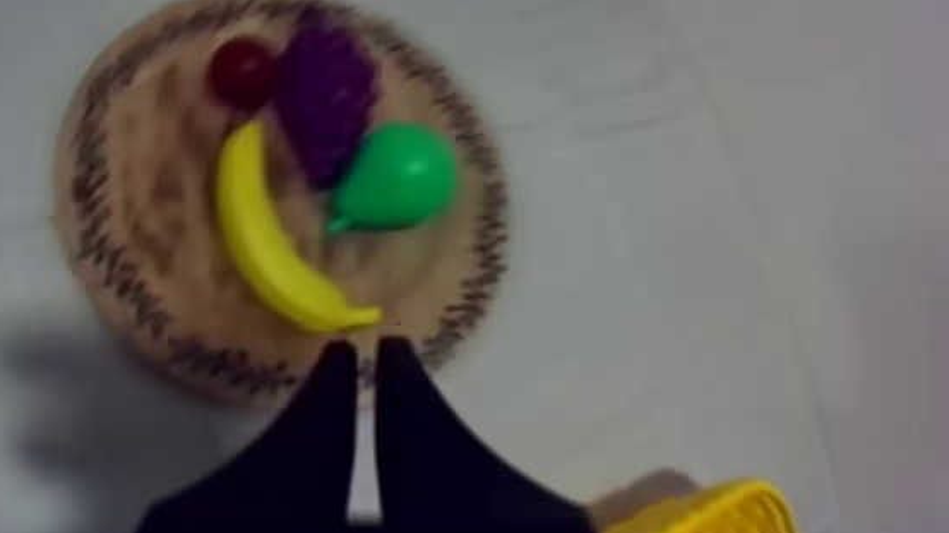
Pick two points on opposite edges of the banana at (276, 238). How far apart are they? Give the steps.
Physical size ≈ 12.6 cm
Endpoints: (221, 151), (335, 330)
Apparent size = √((335 − 221)² + (330 − 151)²) = 212 px
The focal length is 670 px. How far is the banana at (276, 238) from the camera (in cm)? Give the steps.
Distance from the camera = focal length × physical size ÷ apparent size = 670 × 12.6 ÷ 212 = 39.8 cm
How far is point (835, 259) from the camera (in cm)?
52.7
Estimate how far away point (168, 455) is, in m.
0.345
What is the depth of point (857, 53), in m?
0.466
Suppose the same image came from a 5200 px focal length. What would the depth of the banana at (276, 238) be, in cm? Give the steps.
Distance from the camera = focal length × physical size ÷ apparent size = 5200 × 12.6 ÷ 212 = 309.1 cm
